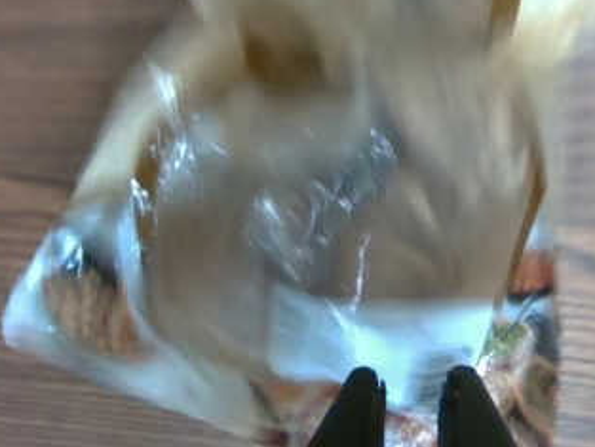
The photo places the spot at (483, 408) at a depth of 79 mm.
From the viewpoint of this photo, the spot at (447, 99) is 156 mm away.
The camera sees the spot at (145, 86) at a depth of 178 mm.
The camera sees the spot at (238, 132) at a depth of 167 mm.
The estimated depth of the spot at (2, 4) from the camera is 184 mm.
